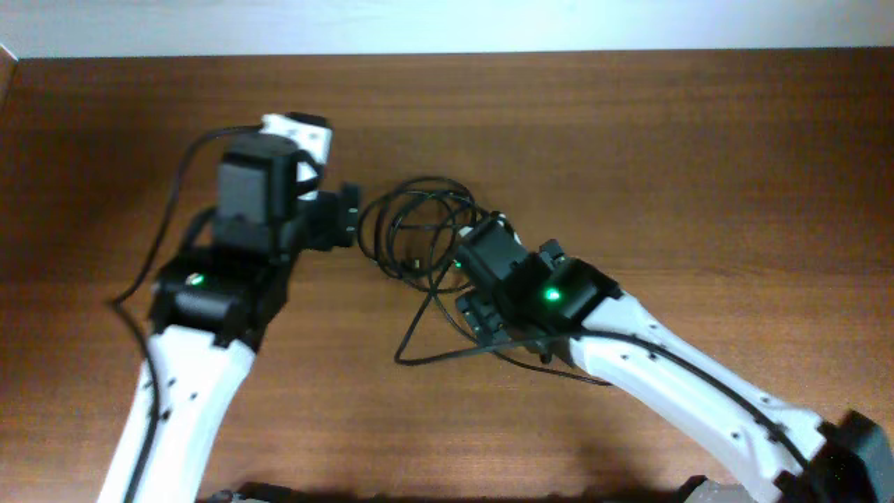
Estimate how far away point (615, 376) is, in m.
0.504
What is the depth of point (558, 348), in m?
0.539
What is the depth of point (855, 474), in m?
0.453
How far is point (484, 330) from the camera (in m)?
0.733
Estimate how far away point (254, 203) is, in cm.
48.6
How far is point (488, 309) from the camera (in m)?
0.704
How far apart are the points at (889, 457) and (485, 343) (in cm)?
40.5
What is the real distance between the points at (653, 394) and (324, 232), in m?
0.341
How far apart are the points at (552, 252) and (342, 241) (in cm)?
23.8
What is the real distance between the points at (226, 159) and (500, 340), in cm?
36.2
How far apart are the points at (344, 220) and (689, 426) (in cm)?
37.3
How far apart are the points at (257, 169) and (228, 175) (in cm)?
2.5
